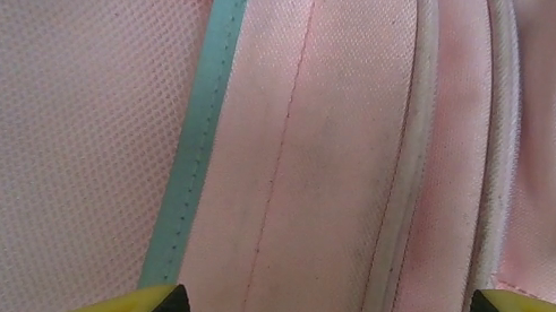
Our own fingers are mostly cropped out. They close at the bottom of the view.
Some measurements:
how far to strafe and how far to raise or lower to aim at the bag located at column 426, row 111
Options: right by 0.03 m, up by 0.03 m | left by 0.03 m, down by 0.03 m | left by 0.03 m, up by 0.03 m | right by 0.03 m, down by 0.03 m
right by 0.03 m, up by 0.03 m
Compute the distance along the gripper's forward axis from the finger tips to the bag.
Options: 0.04 m | 0.06 m
0.04 m
